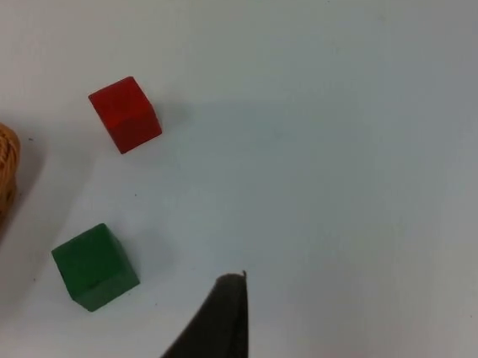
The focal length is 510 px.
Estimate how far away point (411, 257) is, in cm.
48.0
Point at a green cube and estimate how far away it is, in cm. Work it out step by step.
Position in the image: (94, 266)
Opposite edges: (77, 236), (112, 300)
Apparent size = sqrt((112 - 77)^2 + (300 - 236)^2) = 73 px
Real size ≈ 6.7 cm
Distance = focal length * real size / apparent size = 510 * 6.7 / 73 = 46.8 cm
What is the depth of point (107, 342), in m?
0.450
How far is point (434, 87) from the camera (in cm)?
57.5
